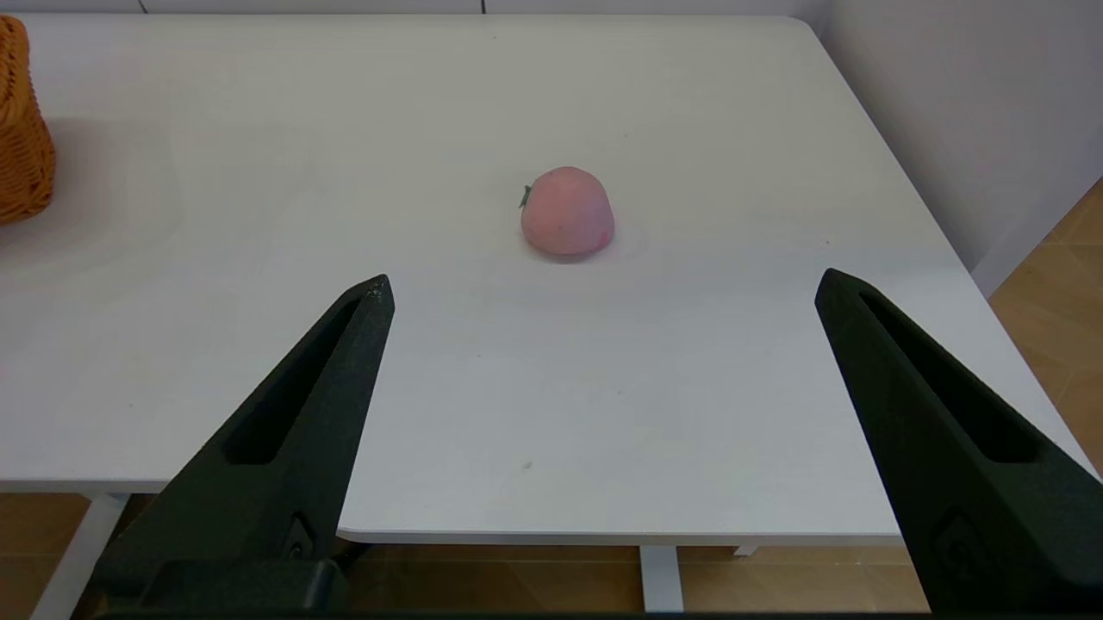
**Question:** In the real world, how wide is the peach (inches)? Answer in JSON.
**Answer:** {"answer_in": 2.6}

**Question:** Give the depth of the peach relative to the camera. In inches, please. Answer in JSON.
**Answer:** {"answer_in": 15.3}

